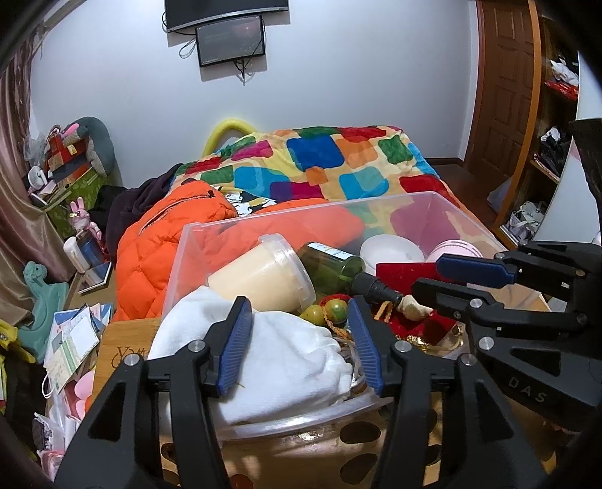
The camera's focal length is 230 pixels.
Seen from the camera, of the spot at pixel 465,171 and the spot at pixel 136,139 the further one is the spot at pixel 465,171.
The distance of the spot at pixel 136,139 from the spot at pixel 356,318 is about 175.2cm.
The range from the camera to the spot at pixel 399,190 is 54.7cm.
